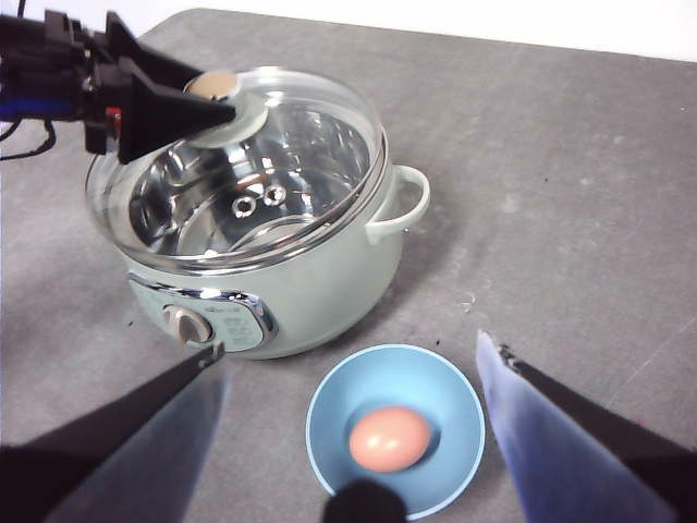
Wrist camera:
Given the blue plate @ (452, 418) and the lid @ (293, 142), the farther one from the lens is the lid.
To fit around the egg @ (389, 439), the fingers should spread six centimetres.
